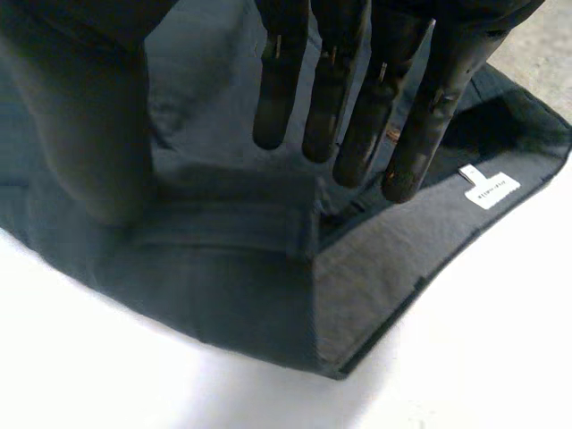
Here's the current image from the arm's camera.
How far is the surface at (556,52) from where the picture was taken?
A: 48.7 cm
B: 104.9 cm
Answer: A
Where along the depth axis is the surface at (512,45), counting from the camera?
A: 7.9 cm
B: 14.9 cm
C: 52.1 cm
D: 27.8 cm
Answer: C
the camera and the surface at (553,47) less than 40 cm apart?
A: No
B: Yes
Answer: A
